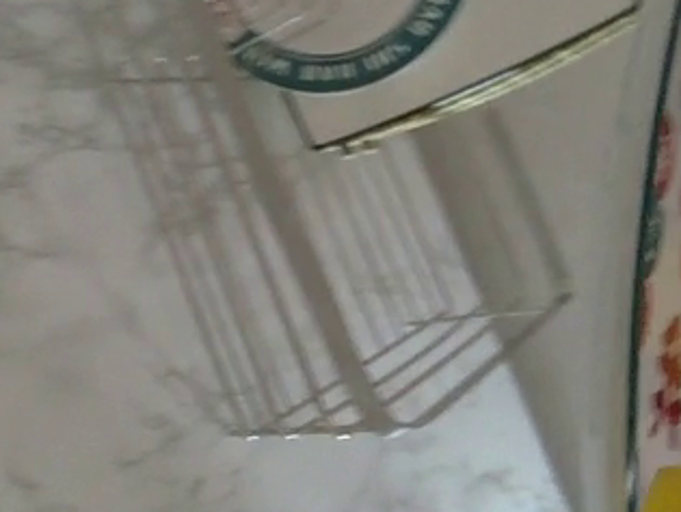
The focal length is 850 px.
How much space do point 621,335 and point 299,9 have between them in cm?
44.2

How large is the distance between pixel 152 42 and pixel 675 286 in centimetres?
40.1

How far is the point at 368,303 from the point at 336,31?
0.192 metres

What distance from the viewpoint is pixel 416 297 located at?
678mm

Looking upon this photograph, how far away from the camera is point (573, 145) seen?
0.774 metres

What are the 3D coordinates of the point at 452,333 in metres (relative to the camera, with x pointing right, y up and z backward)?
(0.088, -0.062, -0.706)

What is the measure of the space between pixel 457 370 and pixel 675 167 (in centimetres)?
53.4

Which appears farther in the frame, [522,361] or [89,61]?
[522,361]

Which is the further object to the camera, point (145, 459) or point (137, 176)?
point (137, 176)

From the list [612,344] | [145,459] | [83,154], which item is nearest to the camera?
[612,344]

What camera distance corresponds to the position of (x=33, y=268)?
372 mm

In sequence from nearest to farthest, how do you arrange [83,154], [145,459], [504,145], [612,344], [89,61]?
[612,344] → [145,459] → [83,154] → [89,61] → [504,145]

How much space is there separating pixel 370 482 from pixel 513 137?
0.381m

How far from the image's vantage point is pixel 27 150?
39.3cm

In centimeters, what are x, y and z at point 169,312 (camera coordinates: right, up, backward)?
(-9.0, -3.0, -43.9)

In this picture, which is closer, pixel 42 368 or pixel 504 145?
pixel 42 368

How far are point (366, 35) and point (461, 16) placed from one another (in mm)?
63

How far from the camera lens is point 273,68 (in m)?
0.533

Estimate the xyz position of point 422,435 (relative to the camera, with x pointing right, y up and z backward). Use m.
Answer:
(0.056, -0.126, -0.614)

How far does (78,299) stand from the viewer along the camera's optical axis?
15.31 inches

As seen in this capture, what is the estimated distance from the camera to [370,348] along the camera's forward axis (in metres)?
0.594

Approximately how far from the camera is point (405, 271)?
2.225ft

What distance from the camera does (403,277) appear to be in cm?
67.2
